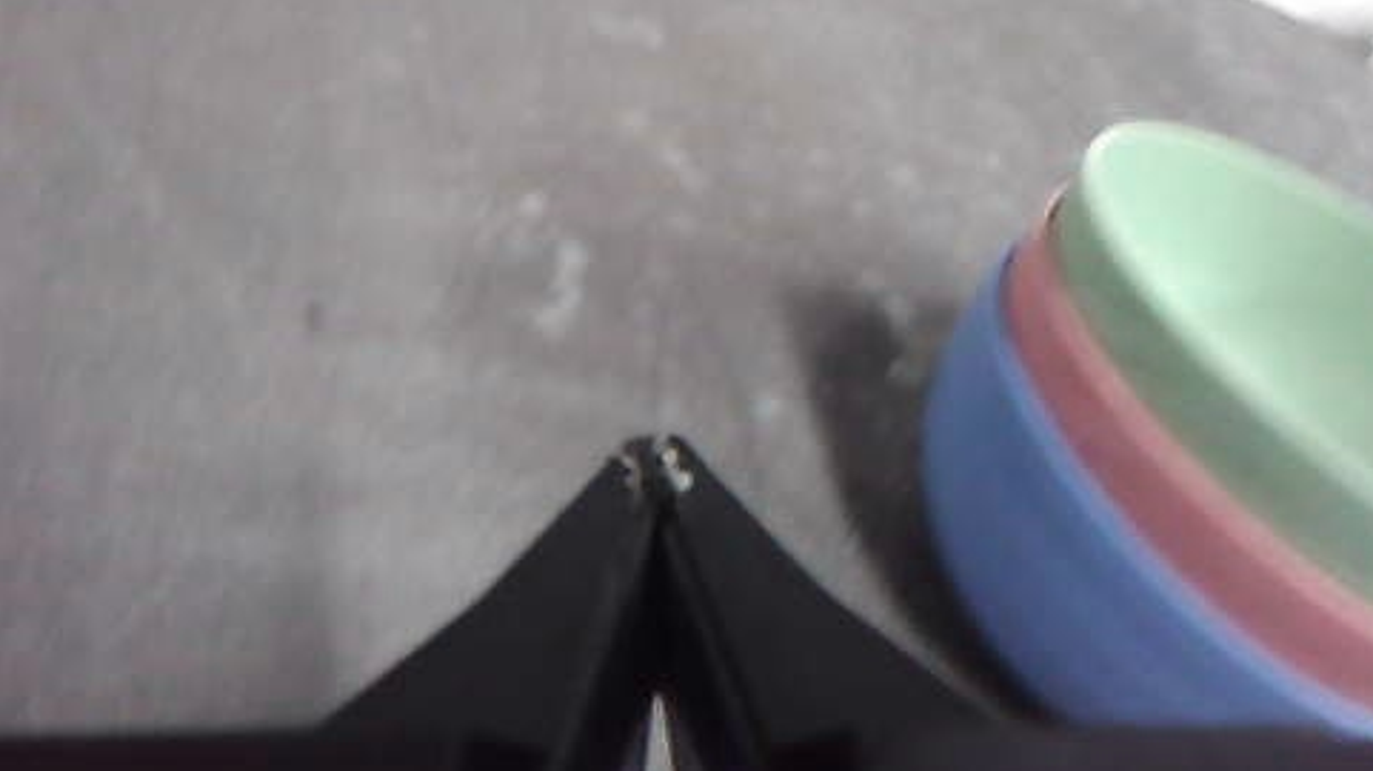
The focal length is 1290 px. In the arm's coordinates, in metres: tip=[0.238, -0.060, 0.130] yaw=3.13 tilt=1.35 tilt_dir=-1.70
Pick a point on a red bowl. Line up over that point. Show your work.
Red bowl: pixel (1206, 518)
Where the gripper would land: below the picture
Error right in the picture ≈ 0.139 m
Error up in the picture ≈ 0.083 m
Picture right, in the arm's axes = (cos(yaw), sin(yaw)) = (cos(3.13), sin(3.13)) = (-1.000, 0.012)
Picture up, in the arm's axes = (-sin(yaw), cos(yaw)) = (-0.012, -1.000)
Move = error right · picture right + error up · picture up = 0.139 · (-1.000, 0.012) + 0.083 · (-0.012, -1.000) = (-0.140, -0.081) m
New position = tip + move = (0.238, -0.060) + (-0.140, -0.081) = (0.098, -0.141) m
Distance to move = √((-0.140)² + (-0.081)²) = 0.162 m
Lined up to begin with (within 0.02 m)? 0.162 ≥ 0.02, so no
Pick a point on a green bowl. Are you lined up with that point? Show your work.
Green bowl: pixel (1320, 361)
Where the gripper would land: below the picture
Error right in the picture ≈ 0.234 m
Error up in the picture ≈ 0.187 m
Picture right, in the arm's axes = (cos(yaw), sin(yaw)) = (cos(3.13), sin(3.13)) = (-1.000, 0.012)
Picture up, in the arm's axes = (-sin(yaw), cos(yaw)) = (-0.012, -1.000)
Move = error right · picture right + error up · picture up = 0.234 · (-1.000, 0.012) + 0.187 · (-0.012, -1.000) = (-0.236, -0.184) m
New position = tip + move = (0.238, -0.060) + (-0.236, -0.184) = (0.002, -0.244) m
Distance to move = √((-0.236)² + (-0.184)²) = 0.299 m
Lined up (within 0.02 m)? 0.299 ≥ 0.02, so no
